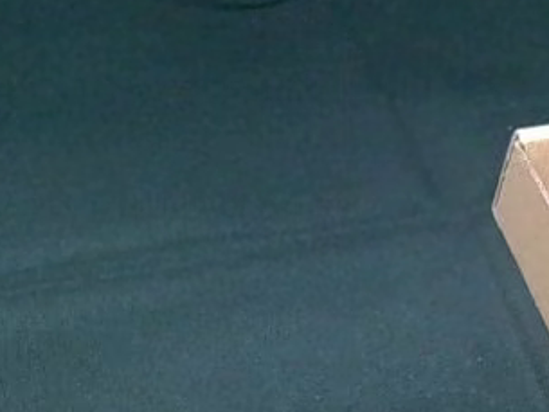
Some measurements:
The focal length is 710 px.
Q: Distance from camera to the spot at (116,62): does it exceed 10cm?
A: yes
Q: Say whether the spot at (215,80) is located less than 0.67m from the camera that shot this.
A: yes
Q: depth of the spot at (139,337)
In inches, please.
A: 9.1in
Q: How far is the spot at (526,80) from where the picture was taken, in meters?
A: 0.309m
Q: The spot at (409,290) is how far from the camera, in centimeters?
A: 23.9cm
